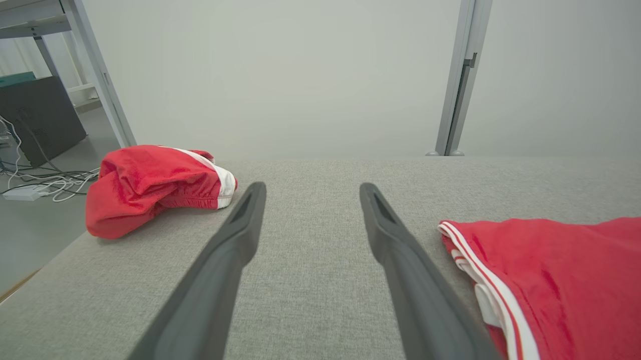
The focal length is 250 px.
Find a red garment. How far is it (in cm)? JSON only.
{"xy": [156, 178], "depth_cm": 26.2}
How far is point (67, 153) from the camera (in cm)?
147.9
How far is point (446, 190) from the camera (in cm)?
31.5
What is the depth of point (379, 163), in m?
0.401
